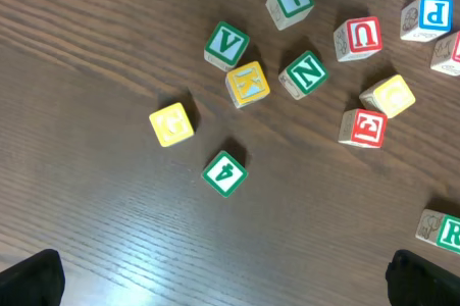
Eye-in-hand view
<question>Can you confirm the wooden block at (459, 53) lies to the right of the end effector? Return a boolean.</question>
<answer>true</answer>
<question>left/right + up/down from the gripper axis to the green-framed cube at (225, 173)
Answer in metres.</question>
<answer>right by 0.003 m and down by 0.071 m</answer>
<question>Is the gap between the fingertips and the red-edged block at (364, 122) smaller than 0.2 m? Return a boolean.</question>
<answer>false</answer>
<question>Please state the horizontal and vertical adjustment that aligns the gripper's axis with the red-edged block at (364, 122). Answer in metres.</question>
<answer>right by 0.126 m and down by 0.033 m</answer>
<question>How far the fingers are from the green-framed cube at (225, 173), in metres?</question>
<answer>0.193 m</answer>
